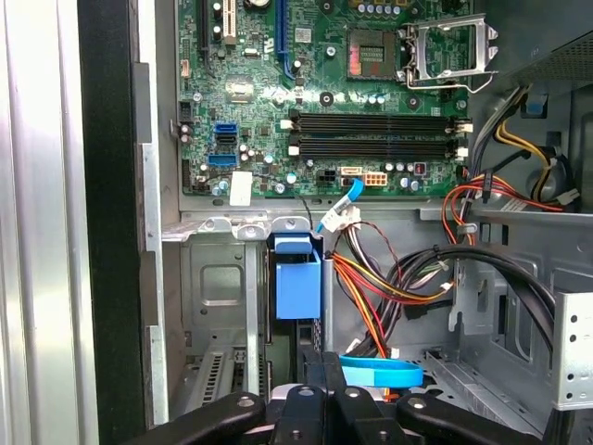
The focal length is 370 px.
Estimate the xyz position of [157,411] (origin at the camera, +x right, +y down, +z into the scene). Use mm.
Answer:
(-61, 80, 158)

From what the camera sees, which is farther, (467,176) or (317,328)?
(467,176)

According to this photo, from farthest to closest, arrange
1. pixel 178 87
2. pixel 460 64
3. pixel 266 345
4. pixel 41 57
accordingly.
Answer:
pixel 460 64 → pixel 178 87 → pixel 266 345 → pixel 41 57

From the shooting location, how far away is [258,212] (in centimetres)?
31.3

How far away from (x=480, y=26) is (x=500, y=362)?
0.879 ft

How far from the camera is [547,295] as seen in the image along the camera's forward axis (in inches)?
8.81

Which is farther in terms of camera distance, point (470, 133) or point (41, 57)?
point (470, 133)

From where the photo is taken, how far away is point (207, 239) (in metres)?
0.318

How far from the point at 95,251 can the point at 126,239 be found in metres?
0.013

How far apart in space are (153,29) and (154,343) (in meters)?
0.131

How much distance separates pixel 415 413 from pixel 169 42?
0.288 metres

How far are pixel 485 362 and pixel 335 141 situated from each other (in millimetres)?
221

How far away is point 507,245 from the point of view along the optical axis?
0.898ft

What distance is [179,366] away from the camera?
27.9 cm

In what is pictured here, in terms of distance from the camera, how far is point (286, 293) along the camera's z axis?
0.559 ft

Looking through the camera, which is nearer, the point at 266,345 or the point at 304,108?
the point at 266,345

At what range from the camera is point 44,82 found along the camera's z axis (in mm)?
137

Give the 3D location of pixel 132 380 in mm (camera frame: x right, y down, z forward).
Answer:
(-68, 63, 150)

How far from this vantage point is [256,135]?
301 millimetres

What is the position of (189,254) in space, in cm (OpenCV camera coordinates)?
(-9.3, 2.3, 31.7)

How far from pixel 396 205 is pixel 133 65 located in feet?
0.801

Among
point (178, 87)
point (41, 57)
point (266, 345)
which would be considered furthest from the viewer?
point (178, 87)

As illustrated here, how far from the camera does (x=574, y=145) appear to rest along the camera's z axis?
336 millimetres
